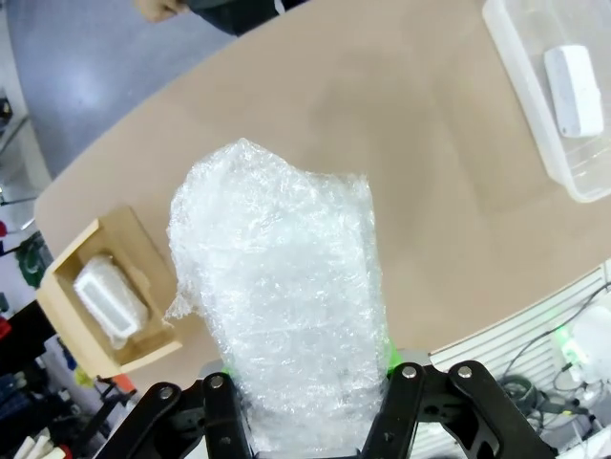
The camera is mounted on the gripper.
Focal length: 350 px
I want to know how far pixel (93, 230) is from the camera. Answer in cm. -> 47.1 cm
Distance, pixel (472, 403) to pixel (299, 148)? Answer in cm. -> 44.4 cm
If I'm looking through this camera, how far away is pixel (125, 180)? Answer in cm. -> 53.7 cm
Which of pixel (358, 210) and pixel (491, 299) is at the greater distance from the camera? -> pixel (491, 299)
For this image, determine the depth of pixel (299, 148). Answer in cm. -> 49.1 cm
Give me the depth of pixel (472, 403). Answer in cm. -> 8.6 cm
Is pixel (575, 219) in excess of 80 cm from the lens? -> no
